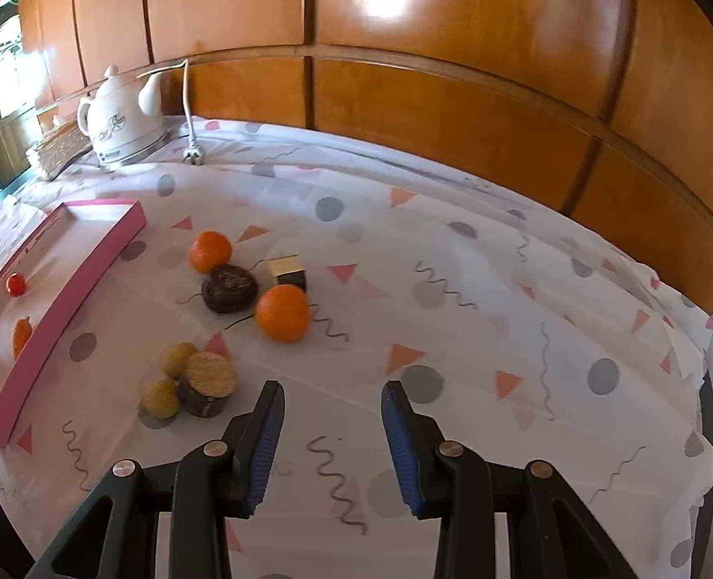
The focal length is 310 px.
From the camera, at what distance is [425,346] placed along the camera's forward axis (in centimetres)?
23.4

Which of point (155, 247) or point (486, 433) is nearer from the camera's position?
point (486, 433)

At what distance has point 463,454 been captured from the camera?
0.072 m

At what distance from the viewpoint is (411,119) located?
1.198ft

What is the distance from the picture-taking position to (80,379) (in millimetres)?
171

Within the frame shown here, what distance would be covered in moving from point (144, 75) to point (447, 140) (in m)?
0.600

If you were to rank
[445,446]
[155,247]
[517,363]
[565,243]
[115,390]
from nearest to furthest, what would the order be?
[445,446] < [115,390] < [517,363] < [155,247] < [565,243]

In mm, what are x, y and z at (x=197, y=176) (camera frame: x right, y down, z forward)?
(-194, -144, 335)

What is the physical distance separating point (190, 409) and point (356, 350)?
12.3 centimetres

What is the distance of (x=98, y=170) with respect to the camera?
415mm

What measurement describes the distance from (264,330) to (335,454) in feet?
0.320

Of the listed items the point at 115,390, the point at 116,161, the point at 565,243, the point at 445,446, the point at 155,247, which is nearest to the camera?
the point at 445,446

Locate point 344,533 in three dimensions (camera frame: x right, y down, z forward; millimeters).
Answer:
(-4, 139, 140)

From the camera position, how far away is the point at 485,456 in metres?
0.177

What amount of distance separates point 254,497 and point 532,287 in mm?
293

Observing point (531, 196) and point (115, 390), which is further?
point (531, 196)

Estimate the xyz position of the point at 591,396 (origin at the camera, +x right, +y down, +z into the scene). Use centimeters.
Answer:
(19.9, 8.5, 19.6)

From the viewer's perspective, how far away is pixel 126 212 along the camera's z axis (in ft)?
0.854

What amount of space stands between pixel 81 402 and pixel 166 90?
601mm

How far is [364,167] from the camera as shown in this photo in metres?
0.376

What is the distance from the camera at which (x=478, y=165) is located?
370 mm

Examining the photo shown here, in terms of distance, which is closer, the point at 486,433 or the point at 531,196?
the point at 486,433

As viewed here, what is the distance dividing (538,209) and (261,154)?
0.389 metres
